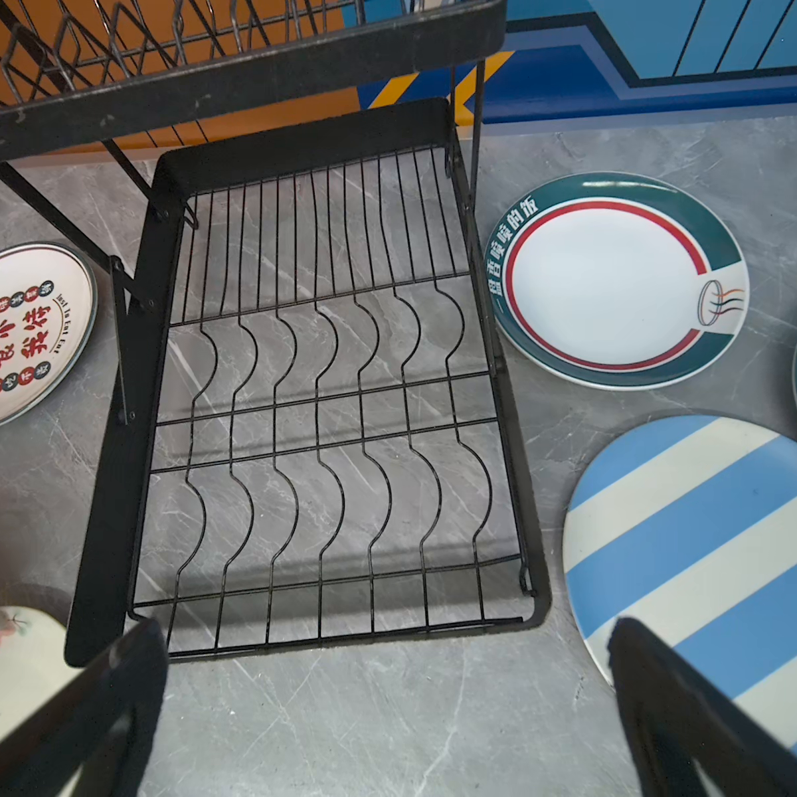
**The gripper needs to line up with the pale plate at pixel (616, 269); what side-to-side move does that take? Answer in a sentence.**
Compared with the fingertips, the pale plate at pixel (616, 269) sits off to the side by 0.201 m right.

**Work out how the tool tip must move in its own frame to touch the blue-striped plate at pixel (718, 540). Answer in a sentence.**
The TCP reaches the blue-striped plate at pixel (718, 540) after a tool-frame translation of 0.223 m right, 0.132 m down and 0.158 m forward.

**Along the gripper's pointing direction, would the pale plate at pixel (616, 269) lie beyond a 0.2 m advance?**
yes

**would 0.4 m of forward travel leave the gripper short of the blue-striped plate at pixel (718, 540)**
no

